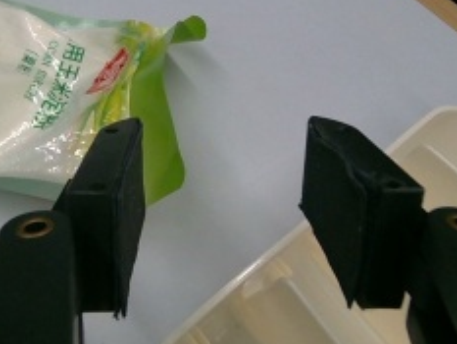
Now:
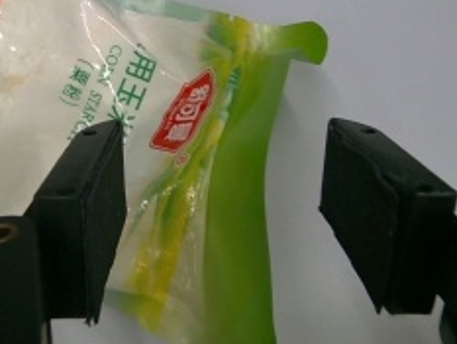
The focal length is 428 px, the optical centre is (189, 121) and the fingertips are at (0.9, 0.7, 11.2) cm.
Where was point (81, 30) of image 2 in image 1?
[26, 32]
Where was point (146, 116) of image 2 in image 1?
[81, 82]
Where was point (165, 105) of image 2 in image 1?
[94, 74]
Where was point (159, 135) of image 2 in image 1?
[93, 87]
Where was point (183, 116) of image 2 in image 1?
[108, 76]
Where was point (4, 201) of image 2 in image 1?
out of view
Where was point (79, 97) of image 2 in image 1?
[30, 71]
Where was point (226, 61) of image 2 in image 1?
[134, 42]
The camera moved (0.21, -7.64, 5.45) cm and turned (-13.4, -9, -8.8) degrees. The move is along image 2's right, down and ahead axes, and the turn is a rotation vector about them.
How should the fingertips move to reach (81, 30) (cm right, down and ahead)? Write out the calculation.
In image 1: (26, 32)
Lens distortion: small
With the camera's turn undone = (26, 32) rotated by (13.4, 9, 8.8) degrees = (113, -93)
Shift in y = -93 - 30 = -123 px
Pixels from centre = -93 - 121 = -214 px
Depth = (focal length × move down - pixels from centre × move ahead) / shift = (428 × (-7.64) - (-214) × 5.45) / (-123) = (-3269.92 - (-1166.3)) / (-123) = -2103.62 / (-123) = 17.1 cm
Right of the camera = (x - centre x) × depth / focal length = (81 - 189) × 17.1 / 428 = -4.3 cm
Down from the camera = (y - centre y) × depth / focal length = (30 - 121) × 17.1 / 428 = -3.6 cm
From the fingertips = (right, down, depth) - fingertips = (-4.3, -3.6, 17.1) - (0.9, 0.7, 11.2) = (-5.2, -4.3, 5.9) cm
Between the fingers? no
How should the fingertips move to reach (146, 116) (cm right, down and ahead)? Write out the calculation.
In image 1: (81, 82)
Lens distortion: small
With the camera's turn undone = (81, 82) rotated by (13.4, 9, 8.8) degrees = (162, -32)
Shift in y = -32 - 116 = -148 px
Pixels from centre = -32 - 121 = -153 px
Depth = (focal length × move down - pixels from centre × move ahead) / shift = (428 × (-7.64) - (-153) × 5.45) / (-148) = (-3269.92 - (-833.85)) / (-148) = -2436.07 / (-148) = 16.5 cm
Right of the camera = (x - centre x) × depth / focal length = (146 - 189) × 16.5 / 428 = -1.7 cm
Down from the camera = (y - centre y) × depth / focal length = (116 - 121) × 16.5 / 428 = -0.2 cm
From the fingertips = (right, down, depth) - fingertips = (-1.7, -0.2, 16.5) - (0.9, 0.7, 11.2) = (-2.6, -0.9, 5.3) cm
Between the fingers? no
